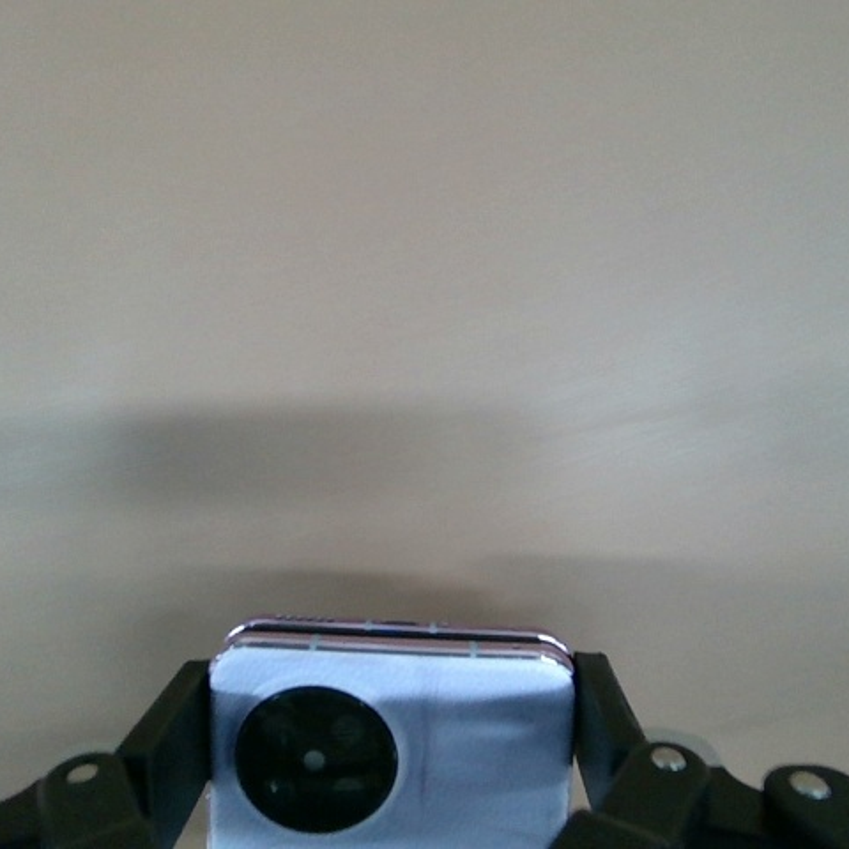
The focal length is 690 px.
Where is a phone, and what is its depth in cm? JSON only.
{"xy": [423, 734], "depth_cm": 13.5}
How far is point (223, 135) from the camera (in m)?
0.227
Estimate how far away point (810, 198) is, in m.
0.222
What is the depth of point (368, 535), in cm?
22.3
